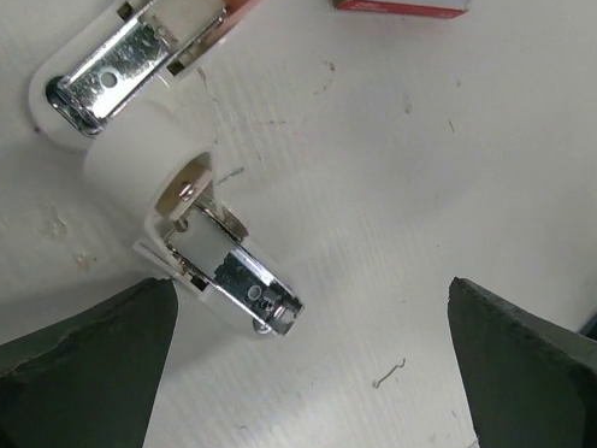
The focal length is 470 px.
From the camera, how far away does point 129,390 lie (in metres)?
0.116

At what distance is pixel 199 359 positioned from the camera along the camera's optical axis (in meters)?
0.167

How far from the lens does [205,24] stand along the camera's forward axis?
0.452 feet

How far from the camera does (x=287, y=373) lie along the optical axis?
0.187 metres

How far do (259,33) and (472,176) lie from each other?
129 mm

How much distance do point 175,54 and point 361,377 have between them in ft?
0.495

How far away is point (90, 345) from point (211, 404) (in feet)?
0.279

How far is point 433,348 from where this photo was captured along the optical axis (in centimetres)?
23.1

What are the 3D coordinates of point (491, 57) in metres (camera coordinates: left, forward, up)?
(-0.097, 0.234, 0.084)

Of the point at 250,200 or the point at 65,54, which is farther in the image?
the point at 250,200

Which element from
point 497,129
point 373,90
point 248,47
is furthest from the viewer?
point 497,129

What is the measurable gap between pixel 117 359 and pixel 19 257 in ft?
0.167

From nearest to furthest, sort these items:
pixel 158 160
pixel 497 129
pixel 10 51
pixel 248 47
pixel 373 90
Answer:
pixel 158 160
pixel 10 51
pixel 248 47
pixel 373 90
pixel 497 129

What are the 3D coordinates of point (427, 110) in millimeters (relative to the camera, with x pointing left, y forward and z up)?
(-59, 214, 52)

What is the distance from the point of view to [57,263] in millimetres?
141

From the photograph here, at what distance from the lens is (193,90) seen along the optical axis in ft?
0.516

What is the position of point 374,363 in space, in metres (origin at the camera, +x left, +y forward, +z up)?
(-0.035, 0.211, -0.063)

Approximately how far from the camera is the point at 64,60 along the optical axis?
13.4 cm

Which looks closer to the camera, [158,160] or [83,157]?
[158,160]

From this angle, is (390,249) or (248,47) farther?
(390,249)

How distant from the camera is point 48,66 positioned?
133mm

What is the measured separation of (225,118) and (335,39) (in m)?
0.057

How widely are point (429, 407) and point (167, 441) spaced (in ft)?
0.435
